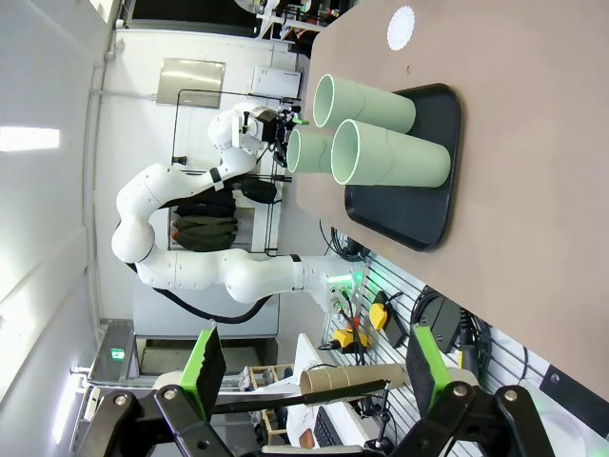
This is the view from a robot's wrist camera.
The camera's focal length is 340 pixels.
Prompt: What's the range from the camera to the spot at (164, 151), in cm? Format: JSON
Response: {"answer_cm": 404.8}

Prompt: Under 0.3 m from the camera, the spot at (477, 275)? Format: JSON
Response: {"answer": false}

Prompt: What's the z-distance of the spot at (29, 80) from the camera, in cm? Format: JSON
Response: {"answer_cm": 202.2}

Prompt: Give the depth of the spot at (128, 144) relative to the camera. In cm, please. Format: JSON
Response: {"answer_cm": 392.4}

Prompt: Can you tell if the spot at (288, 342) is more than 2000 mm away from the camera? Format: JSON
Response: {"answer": true}

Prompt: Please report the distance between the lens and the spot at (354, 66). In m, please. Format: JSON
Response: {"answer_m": 0.764}

